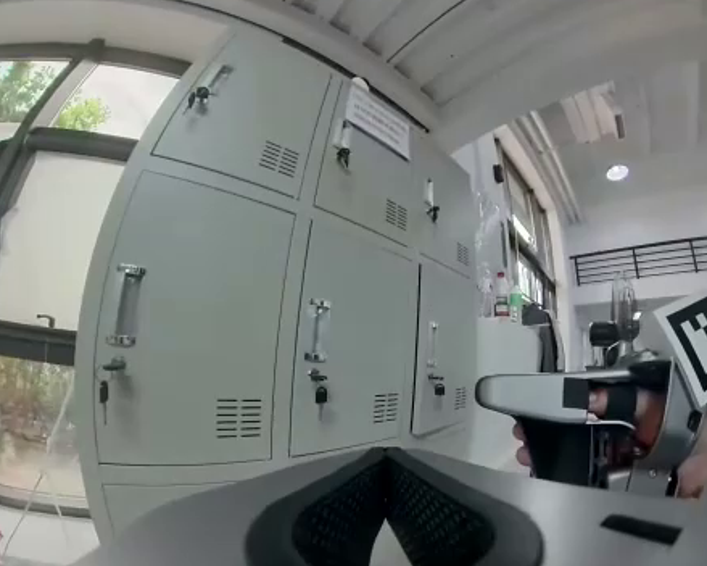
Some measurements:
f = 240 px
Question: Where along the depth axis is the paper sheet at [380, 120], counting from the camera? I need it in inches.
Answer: 24.9

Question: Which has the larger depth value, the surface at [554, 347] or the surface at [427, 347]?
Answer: surface at [554, 347]

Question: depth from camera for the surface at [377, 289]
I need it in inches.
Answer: 20.0

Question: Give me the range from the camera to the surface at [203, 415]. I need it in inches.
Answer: 11.4

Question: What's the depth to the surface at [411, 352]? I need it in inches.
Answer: 20.8

